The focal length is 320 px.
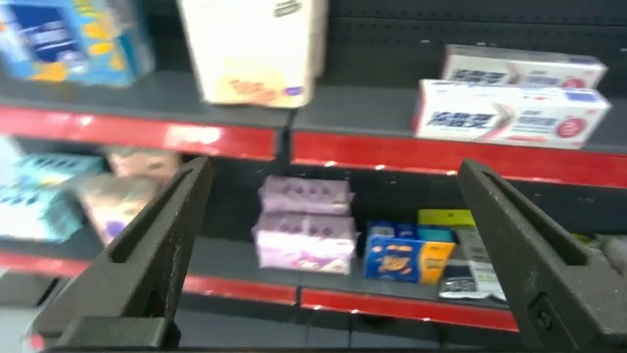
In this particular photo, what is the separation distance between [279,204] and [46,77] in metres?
0.456

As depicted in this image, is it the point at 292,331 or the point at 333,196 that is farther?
the point at 292,331

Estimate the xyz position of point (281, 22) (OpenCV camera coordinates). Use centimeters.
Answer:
(-3.7, -18.8, 37.6)

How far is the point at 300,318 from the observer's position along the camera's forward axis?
96.4 centimetres

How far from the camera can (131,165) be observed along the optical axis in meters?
0.693

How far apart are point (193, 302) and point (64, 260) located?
0.384 meters

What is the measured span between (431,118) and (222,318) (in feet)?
2.788

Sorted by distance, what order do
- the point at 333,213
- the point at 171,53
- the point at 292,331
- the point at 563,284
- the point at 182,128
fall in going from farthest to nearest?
the point at 292,331
the point at 333,213
the point at 171,53
the point at 182,128
the point at 563,284

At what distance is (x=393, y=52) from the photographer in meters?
0.588

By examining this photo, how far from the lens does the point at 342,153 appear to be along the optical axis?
1.342 feet

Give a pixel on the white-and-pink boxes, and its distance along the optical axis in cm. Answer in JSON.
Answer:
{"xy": [509, 111], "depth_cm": 36.2}

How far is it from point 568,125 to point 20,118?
706 mm

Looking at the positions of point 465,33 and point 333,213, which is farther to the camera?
point 333,213

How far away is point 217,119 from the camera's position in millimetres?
418

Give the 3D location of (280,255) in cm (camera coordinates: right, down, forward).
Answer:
(-6.7, 15.4, 66.9)

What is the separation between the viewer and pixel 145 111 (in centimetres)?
42.5

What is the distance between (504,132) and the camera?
1.241 feet

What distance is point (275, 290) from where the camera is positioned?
673mm
